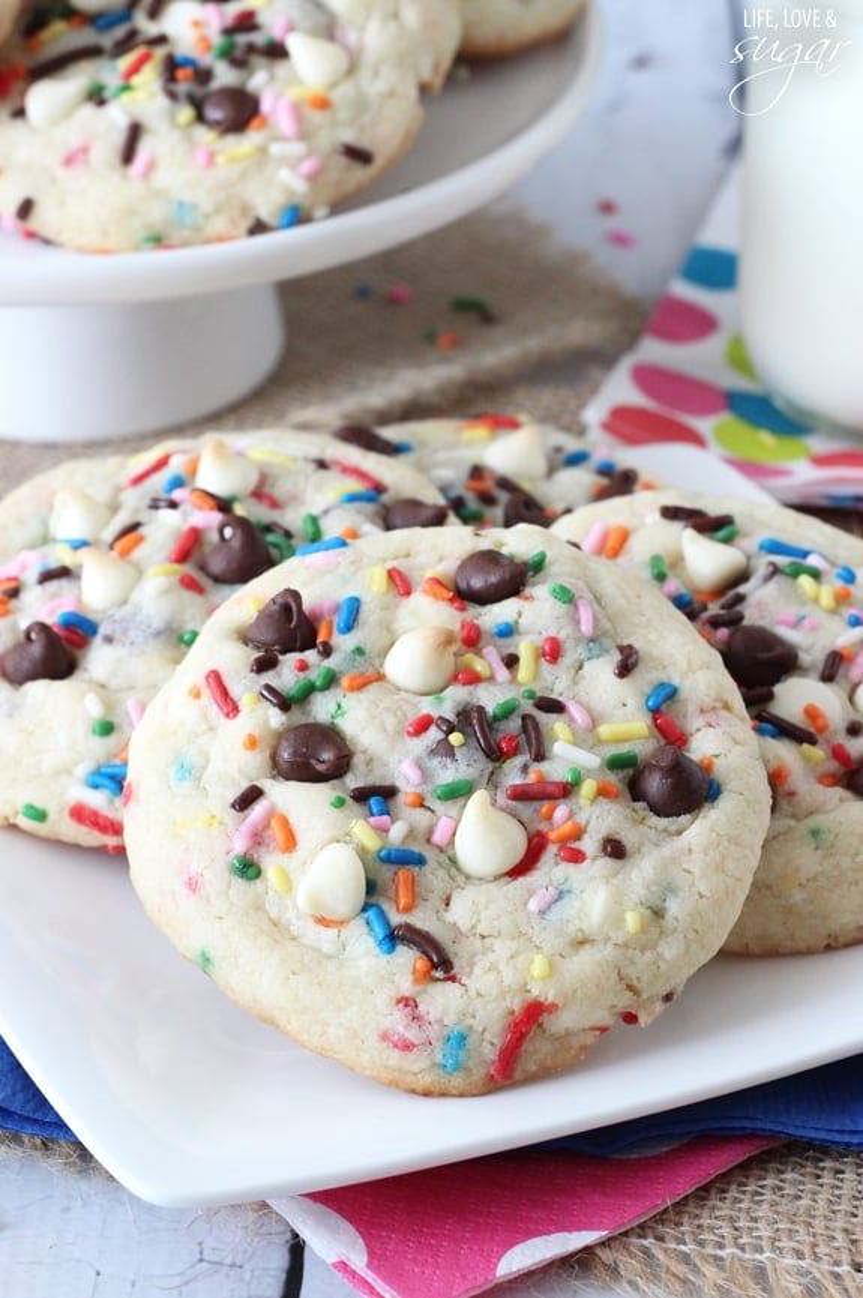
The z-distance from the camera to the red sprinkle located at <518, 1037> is 33.1 cm.
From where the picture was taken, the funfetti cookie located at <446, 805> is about 34.4 cm away.
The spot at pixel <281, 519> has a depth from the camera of 40.0 cm.
